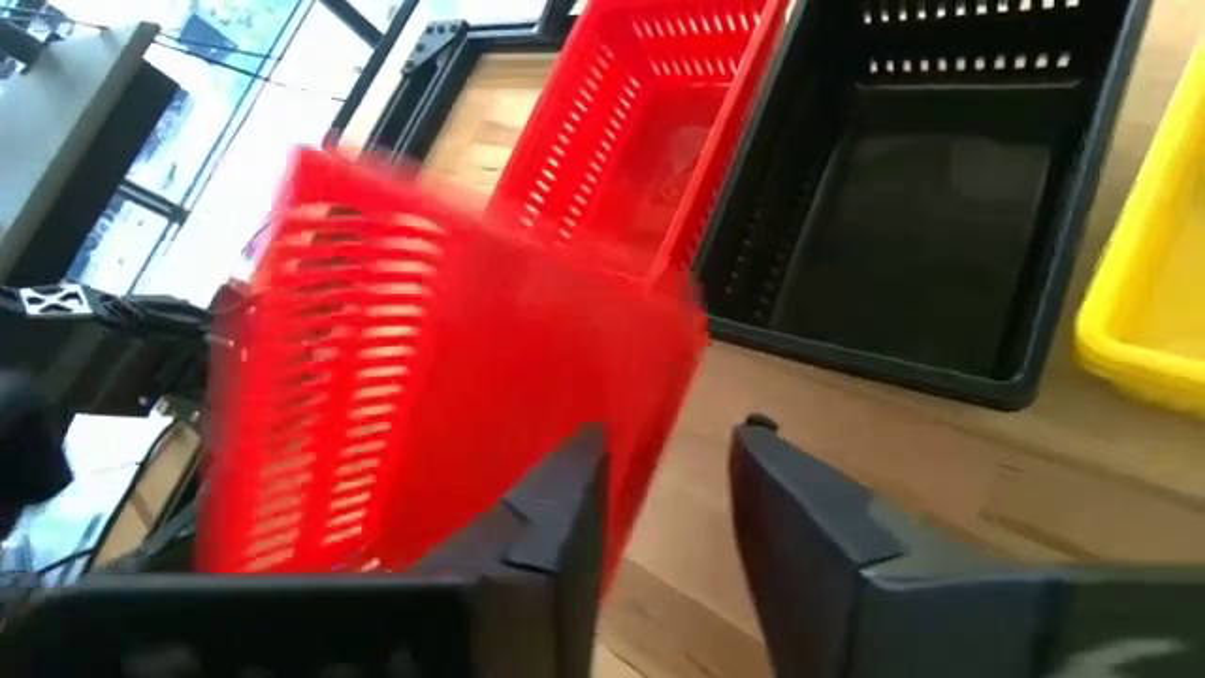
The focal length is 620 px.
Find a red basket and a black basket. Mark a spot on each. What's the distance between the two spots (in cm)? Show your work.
Red basket: pixel (626, 151), depth ≈ 37.6 cm
Black basket: pixel (889, 253), depth ≈ 29.8 cm
Gap across the image ≈ 14.7 cm
Depth gap = 37.6 - 29.8 = 7.8 cm
Distance = √(gap across the image² + depth gap²) = √(14.7² + 7.8²) = 16.6 cm
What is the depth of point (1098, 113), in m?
0.183
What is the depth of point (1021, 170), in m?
0.275
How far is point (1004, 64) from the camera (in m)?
0.285
